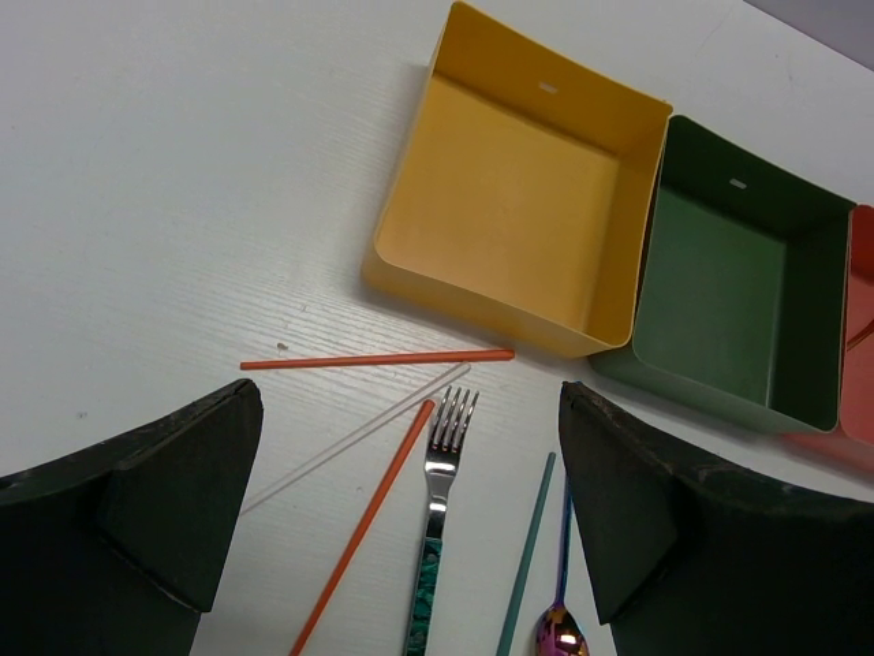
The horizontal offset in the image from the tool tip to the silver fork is 2.4 cm to the right.
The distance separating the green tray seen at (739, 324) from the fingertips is 41.6 cm.
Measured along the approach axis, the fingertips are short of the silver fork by 11.0 cm.
